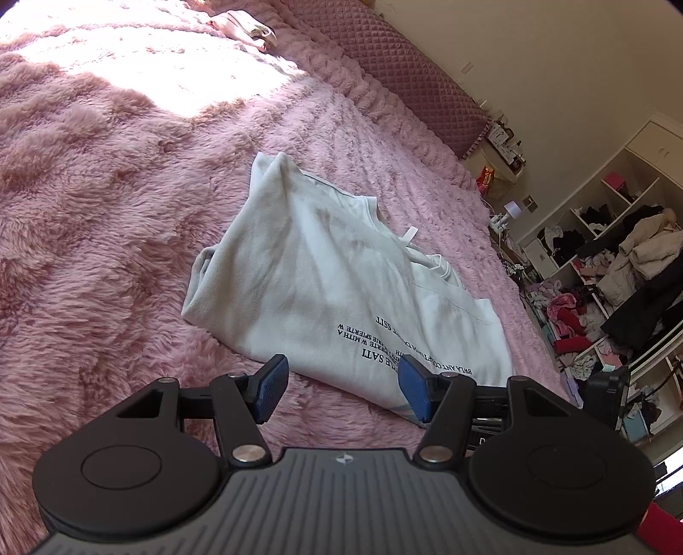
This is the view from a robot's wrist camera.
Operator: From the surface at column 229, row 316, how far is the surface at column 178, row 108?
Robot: 286 millimeters.
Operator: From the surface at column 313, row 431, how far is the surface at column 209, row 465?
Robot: 158 millimeters.
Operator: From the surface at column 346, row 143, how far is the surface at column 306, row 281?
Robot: 537 millimeters.
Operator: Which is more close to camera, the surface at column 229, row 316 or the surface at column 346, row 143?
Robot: The surface at column 229, row 316.
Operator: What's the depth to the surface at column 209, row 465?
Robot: 53 millimeters.
